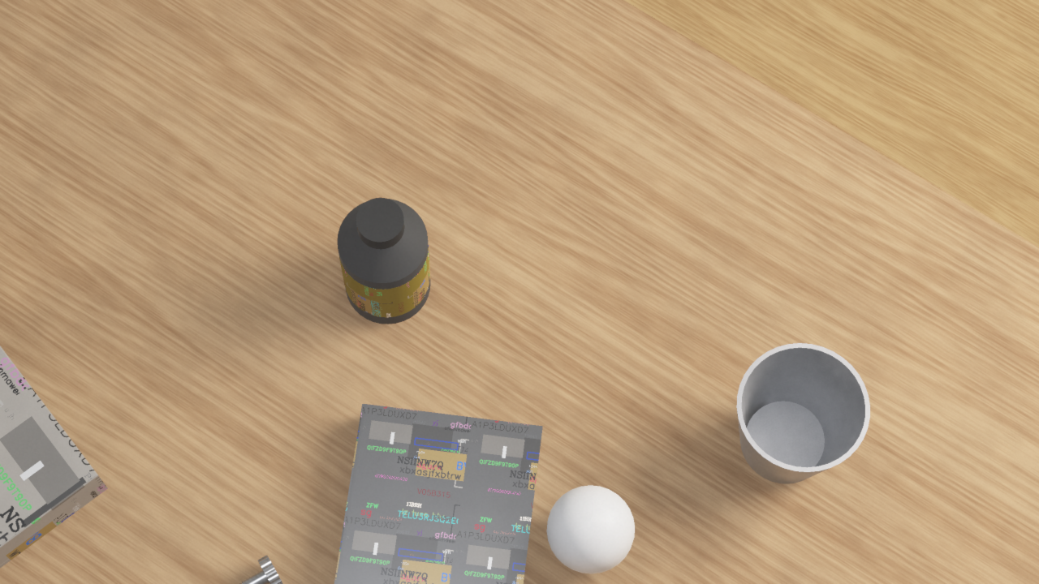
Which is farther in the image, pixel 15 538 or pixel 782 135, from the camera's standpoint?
pixel 782 135

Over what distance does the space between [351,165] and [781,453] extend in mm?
358

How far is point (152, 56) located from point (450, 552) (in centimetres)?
42.3

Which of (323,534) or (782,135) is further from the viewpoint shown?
(782,135)

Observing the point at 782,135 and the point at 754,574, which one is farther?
the point at 782,135

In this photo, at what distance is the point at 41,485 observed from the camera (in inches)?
50.64

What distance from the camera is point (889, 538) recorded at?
4.348ft

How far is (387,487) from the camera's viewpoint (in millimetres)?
1300

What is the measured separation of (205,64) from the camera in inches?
56.18

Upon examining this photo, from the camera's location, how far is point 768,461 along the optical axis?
1257mm

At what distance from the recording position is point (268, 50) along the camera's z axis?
143.1 centimetres

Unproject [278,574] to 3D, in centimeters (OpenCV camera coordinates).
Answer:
(-15.5, 18.1, 128.6)

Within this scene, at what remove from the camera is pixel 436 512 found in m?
1.296

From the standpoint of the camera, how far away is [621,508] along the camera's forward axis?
1.279 m

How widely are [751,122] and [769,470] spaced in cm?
26.9

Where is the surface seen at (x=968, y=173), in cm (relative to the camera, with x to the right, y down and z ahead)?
(53.4, -14.0, 238.3)

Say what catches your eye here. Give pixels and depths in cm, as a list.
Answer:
- cup (800, 412): 134.8 cm

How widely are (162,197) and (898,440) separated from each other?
531 millimetres
